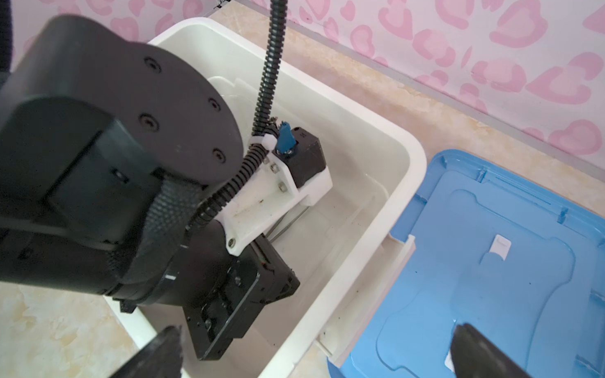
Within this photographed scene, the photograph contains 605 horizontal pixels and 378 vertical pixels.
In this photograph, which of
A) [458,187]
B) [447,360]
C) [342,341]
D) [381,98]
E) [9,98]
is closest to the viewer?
[9,98]

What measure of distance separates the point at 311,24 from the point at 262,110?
1.695ft

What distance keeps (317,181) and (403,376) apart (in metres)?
0.23

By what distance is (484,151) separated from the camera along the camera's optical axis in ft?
1.33

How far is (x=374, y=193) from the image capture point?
11.77 inches

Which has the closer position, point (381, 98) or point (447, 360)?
point (447, 360)

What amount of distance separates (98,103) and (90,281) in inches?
3.82

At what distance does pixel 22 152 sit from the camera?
0.08m

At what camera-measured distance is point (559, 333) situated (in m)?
0.29

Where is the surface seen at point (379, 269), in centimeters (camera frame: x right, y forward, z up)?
(5.4, 19.0, -5.2)

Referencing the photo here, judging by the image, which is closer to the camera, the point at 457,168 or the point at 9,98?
the point at 9,98

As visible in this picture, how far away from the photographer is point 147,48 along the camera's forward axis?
0.349ft

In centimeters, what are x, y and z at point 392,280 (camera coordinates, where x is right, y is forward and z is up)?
(6.1, 18.4, -5.8)

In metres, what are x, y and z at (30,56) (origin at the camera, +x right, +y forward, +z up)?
(-0.075, 0.080, 0.035)

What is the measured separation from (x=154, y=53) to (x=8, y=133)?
0.05m

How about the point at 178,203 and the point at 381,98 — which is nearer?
the point at 178,203

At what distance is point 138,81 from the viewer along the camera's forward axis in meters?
0.10

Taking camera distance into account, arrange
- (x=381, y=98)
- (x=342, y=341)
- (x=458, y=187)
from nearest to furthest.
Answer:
(x=342, y=341) → (x=458, y=187) → (x=381, y=98)

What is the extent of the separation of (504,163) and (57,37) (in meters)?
0.48

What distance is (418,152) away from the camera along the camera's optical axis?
219mm

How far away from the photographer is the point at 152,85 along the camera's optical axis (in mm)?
100

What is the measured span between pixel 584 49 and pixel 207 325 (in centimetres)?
49.0

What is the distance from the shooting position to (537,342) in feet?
0.95
